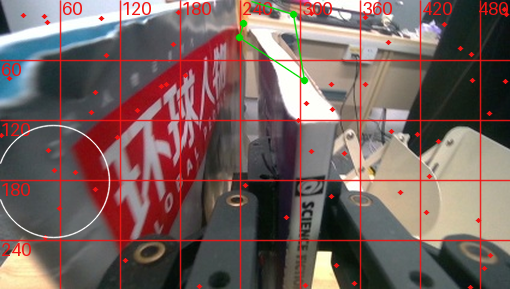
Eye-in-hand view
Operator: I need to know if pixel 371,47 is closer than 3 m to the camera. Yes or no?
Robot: Yes.
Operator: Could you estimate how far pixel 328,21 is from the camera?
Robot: About 1.51 m.
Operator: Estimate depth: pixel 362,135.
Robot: About 1.87 m.
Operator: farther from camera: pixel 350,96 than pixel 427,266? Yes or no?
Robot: Yes.
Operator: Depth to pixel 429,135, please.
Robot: About 1.36 m.
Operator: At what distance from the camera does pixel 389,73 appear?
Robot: About 1.53 m.
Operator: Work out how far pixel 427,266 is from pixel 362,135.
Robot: About 1.96 m.
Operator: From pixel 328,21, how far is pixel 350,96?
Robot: About 0.46 m.
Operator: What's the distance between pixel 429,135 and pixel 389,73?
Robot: About 0.43 m.
